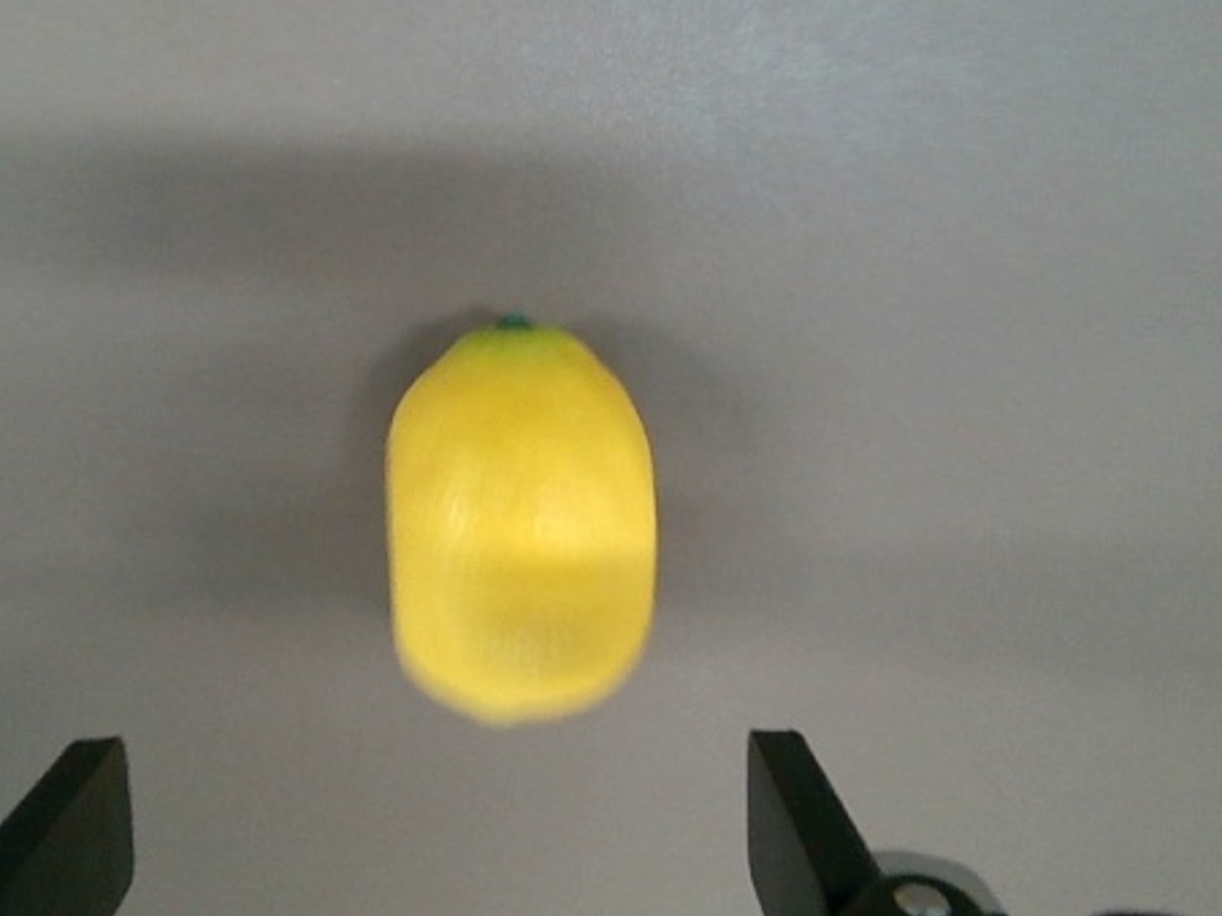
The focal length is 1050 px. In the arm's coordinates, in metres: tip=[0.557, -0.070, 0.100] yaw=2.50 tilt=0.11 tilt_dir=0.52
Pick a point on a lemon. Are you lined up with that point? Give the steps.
Lemon: pixel (521, 508)
Spot straight below the gripper: (463, 612)
Offset right in the image ~ 0.012 m
Offset up in the image ~ 0.023 m
Image right, in the arm's axes = (cos(yaw), sin(yaw)) = (cos(2.50), sin(2.50)) = (-0.801, 0.598)
Image up, in the arm's axes = (-sin(yaw), cos(yaw)) = (-0.598, -0.801)
Move = offset right * image right + offset up * image up = 0.012 * (-0.801, 0.598) + 0.023 * (-0.598, -0.801) = (-0.023, -0.011) m
Goal = tip + move = (0.557, -0.070) + (-0.023, -0.011) = (0.534, -0.081) m
Distance to move = sqrt((-0.023)**2 + (-0.011)**2) = 0.025 m
Lined up (within 0.02 m)? 0.025 >= 0.02, so no
